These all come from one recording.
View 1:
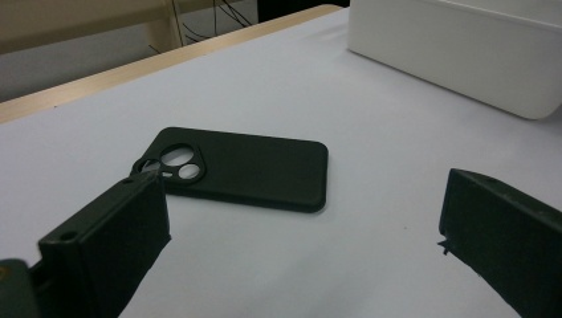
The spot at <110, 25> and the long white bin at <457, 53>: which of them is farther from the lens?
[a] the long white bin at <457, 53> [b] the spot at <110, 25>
[b] the spot at <110, 25>
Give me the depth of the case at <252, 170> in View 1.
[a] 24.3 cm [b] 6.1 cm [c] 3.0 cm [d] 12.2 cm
[a] 24.3 cm
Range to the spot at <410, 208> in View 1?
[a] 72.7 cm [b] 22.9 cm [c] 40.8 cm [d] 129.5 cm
[b] 22.9 cm
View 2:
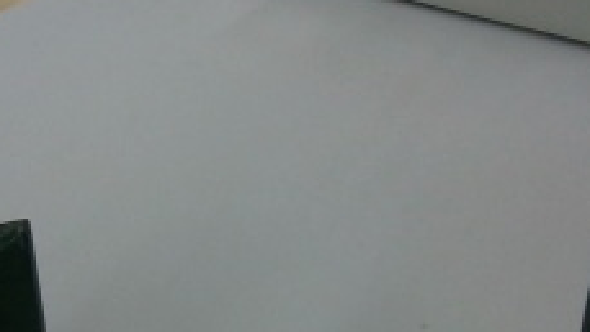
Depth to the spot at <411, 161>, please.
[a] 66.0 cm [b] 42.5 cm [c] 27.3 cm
[c] 27.3 cm
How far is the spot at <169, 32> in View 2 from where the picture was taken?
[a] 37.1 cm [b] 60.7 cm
[a] 37.1 cm
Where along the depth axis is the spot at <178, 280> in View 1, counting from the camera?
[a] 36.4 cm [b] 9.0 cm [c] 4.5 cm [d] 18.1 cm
[d] 18.1 cm
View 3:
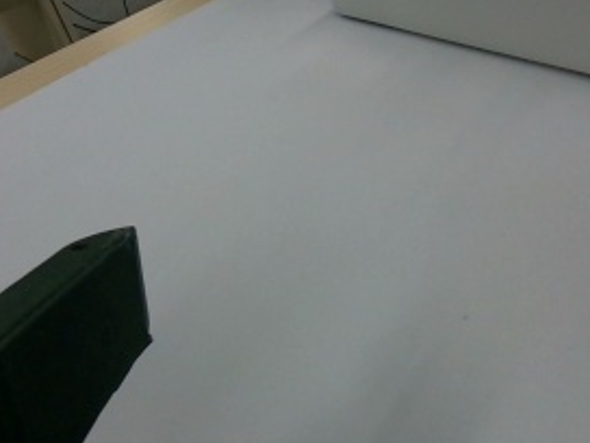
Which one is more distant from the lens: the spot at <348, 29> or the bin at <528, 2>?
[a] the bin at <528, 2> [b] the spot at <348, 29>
[b] the spot at <348, 29>
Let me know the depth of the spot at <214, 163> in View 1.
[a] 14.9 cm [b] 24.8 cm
[b] 24.8 cm
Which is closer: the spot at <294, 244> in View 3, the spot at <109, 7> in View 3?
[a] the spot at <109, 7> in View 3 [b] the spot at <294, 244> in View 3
[b] the spot at <294, 244> in View 3
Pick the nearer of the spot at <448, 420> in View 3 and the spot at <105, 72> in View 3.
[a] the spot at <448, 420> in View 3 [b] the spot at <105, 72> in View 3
[a] the spot at <448, 420> in View 3
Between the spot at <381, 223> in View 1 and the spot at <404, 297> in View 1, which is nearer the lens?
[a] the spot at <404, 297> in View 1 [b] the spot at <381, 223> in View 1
[a] the spot at <404, 297> in View 1
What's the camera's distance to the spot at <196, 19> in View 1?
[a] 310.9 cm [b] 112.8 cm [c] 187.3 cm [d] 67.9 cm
[c] 187.3 cm
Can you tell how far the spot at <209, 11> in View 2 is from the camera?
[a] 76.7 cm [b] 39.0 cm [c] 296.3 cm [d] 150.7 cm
[b] 39.0 cm
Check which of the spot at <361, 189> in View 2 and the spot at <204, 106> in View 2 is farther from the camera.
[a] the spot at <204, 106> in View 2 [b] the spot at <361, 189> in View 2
[a] the spot at <204, 106> in View 2
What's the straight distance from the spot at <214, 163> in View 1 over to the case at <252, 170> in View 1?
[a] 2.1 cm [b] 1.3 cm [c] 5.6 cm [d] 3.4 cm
[d] 3.4 cm
